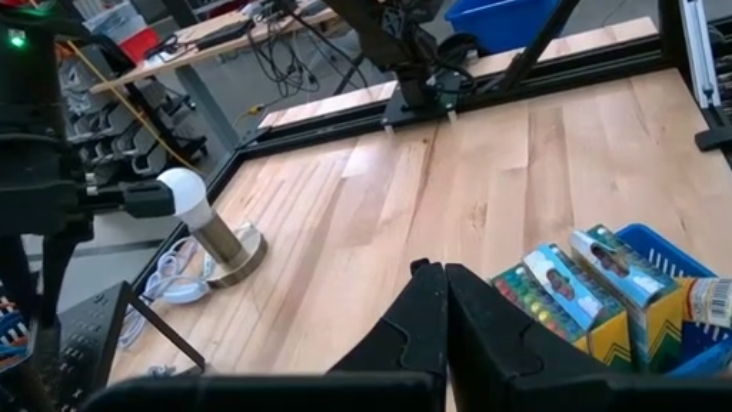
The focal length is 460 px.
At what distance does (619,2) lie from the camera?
2631mm

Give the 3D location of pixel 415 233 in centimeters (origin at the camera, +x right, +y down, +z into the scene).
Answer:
(5.8, 3.2, 53.7)

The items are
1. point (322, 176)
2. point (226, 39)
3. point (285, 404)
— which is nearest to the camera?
point (285, 404)

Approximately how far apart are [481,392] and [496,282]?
25.0cm

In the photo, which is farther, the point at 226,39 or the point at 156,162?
the point at 156,162

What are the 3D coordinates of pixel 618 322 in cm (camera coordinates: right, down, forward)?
(14.8, 6.8, 25.9)

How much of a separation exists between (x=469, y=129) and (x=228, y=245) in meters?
0.368

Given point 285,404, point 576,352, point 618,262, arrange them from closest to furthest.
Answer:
point 285,404
point 576,352
point 618,262

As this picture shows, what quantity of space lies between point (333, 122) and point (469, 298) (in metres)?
0.785

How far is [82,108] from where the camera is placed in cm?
282.1

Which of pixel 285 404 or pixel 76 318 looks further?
pixel 76 318

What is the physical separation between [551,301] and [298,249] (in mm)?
387

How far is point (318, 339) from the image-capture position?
0.474 meters

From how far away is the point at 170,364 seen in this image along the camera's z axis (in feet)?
1.760

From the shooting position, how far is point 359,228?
59.0 centimetres

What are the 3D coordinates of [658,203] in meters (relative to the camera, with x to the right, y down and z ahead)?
(0.283, -0.002, 0.424)

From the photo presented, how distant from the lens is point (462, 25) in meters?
1.788

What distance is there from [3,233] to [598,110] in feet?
1.983

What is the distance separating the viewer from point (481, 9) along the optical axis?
172.0 centimetres

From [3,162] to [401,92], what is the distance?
1.930 feet

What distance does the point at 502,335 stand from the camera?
0.225ft

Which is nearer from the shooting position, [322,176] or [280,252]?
[280,252]

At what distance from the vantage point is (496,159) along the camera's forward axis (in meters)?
0.580
